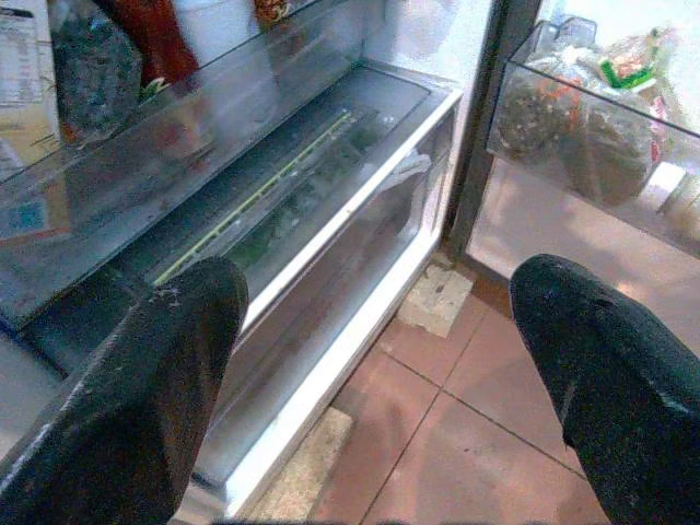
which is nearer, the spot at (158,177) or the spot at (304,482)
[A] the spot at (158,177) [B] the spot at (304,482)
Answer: [A]
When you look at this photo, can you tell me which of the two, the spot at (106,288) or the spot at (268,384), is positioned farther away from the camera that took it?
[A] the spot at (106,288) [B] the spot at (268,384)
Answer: [B]
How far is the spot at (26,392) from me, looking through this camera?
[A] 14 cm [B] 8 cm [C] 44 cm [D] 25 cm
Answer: [D]
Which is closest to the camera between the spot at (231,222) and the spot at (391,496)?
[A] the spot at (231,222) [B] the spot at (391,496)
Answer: [A]
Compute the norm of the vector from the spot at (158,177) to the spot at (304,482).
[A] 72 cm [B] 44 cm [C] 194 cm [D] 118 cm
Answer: [B]
